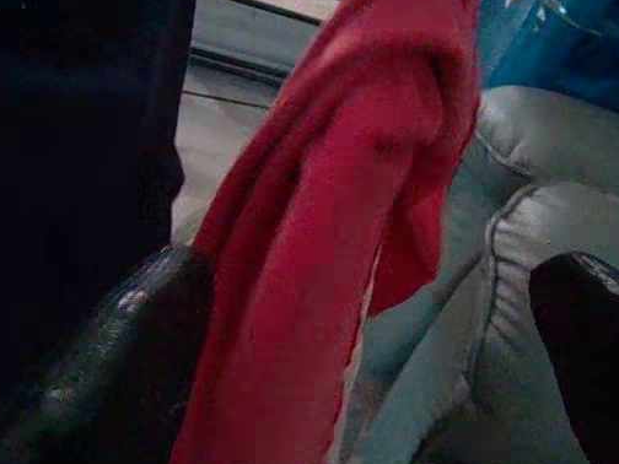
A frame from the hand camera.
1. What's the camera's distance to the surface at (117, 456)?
6 cm
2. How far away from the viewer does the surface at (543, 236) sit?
29 cm
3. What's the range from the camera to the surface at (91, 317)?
7 cm
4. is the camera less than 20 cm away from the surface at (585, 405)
Yes
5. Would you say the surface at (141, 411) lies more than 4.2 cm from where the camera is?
Yes
